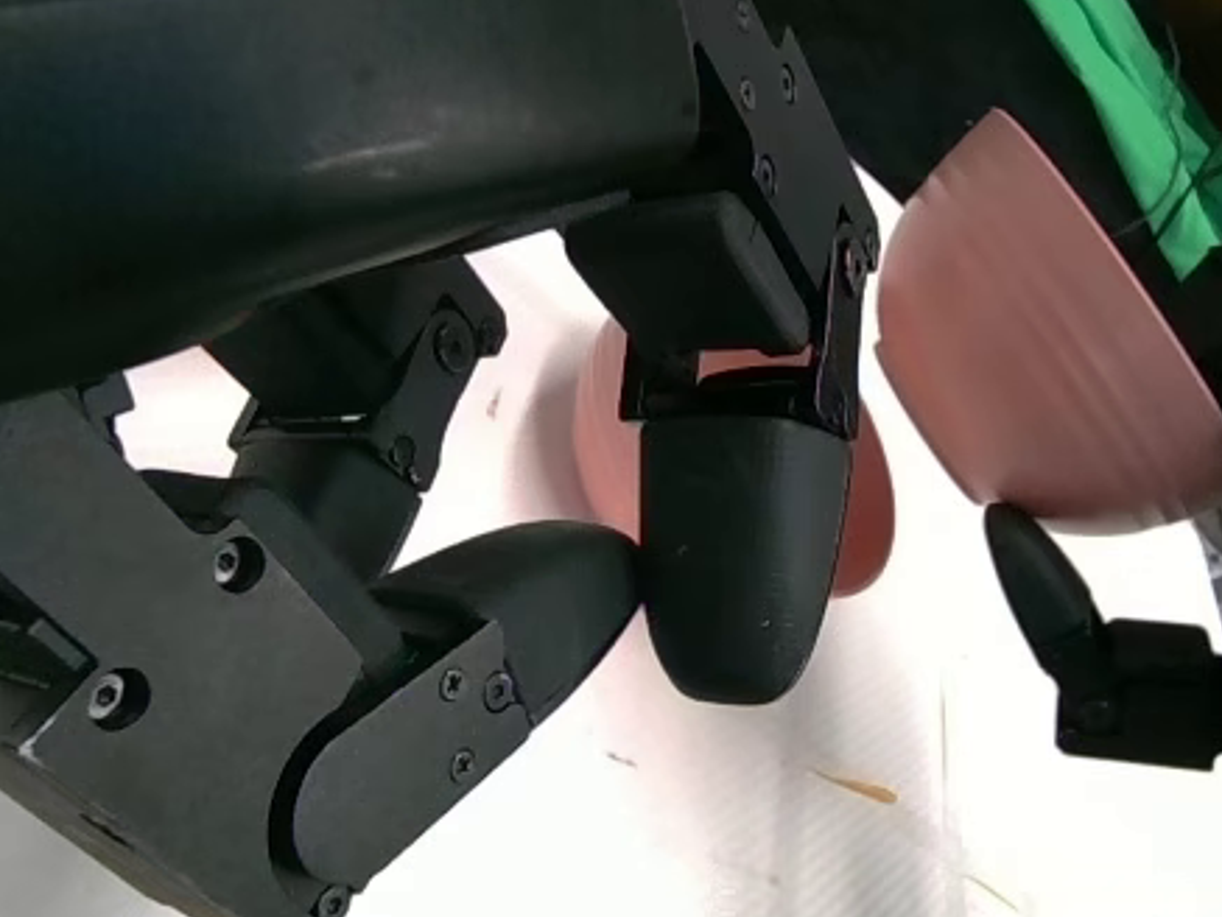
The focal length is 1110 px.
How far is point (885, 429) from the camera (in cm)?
53.6
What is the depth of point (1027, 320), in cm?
24.7
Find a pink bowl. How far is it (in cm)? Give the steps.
Pixel: (1044, 376)
Edge pixels: (920, 193), (1142, 526)
Size in pixels = sqrt((1142 - 920)**2 + (526 - 193)**2) = 400 px
True size ~ 9.4 cm
Distance from the camera = focal length * true size / size in pixels = 1110 * 9.4 / 400 = 26.1 cm
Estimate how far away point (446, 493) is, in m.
0.307
